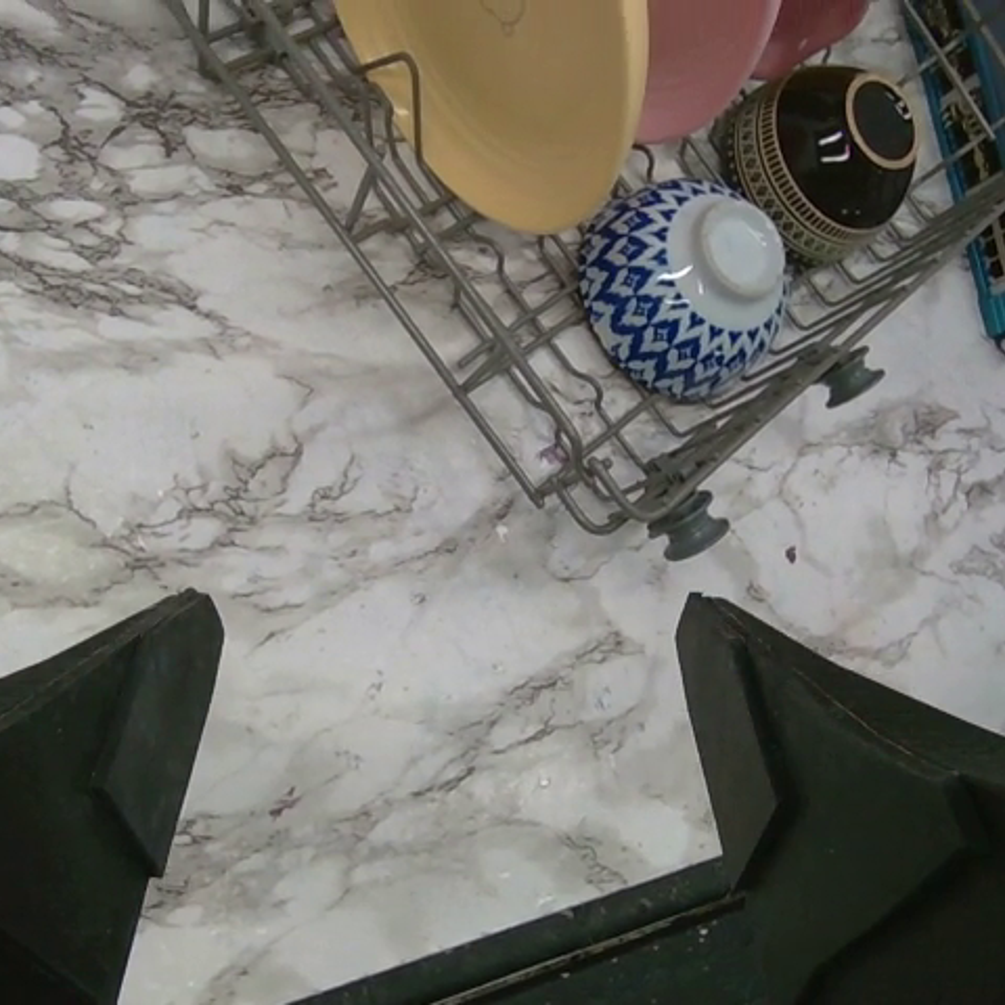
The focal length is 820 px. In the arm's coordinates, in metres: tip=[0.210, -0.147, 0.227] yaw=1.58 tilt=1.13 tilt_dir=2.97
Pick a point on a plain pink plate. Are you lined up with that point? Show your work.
Plain pink plate: at (708, 42)
Going straight down, the gripper lands at: (284, 662)
Gap right in the image ≈ 0.137 m
Gap up in the image ≈ 0.243 m
Image right, in the arm's axes = (cos(yaw), sin(yaw)) = (cos(1.58), sin(1.58)) = (-0.009, 1.000)
Image up, in the arm's axes = (-sin(yaw), cos(yaw)) = (-1.000, -0.009)
Move = gap right × image right + gap up × image up = 0.137 × (-0.009, 1.000) + 0.243 × (-1.000, -0.009) = (-0.244, 0.135) m
Target = tip + move = (0.210, -0.147) + (-0.244, 0.135) = (-0.034, -0.012) m
Distance to move = √((-0.244)² + 0.135²) = 0.279 m
Lined up (within 0.02 m)? 0.279 ≥ 0.02, so no
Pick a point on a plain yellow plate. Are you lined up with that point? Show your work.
Plain yellow plate: at (530, 82)
Going straight down, the gripper lands at: (284, 662)
Gap right in the image ≈ 0.068 m
Gap up in the image ≈ 0.220 m
Image right, in the arm's axes = (cos(yaw), sin(yaw)) = (cos(1.58), sin(1.58)) = (-0.009, 1.000)
Image up, in the arm's axes = (-sin(yaw), cos(yaw)) = (-1.000, -0.009)
Move = gap right × image right + gap up × image up = 0.068 × (-0.009, 1.000) + 0.220 × (-1.000, -0.009) = (-0.221, 0.066) m
Target = tip + move = (0.210, -0.147) + (-0.221, 0.066) = (-0.011, -0.081) m
Distance to move = √((-0.221)² + 0.066²) = 0.231 m
Lined up (within 0.02 m)? 0.231 ≥ 0.02, so no
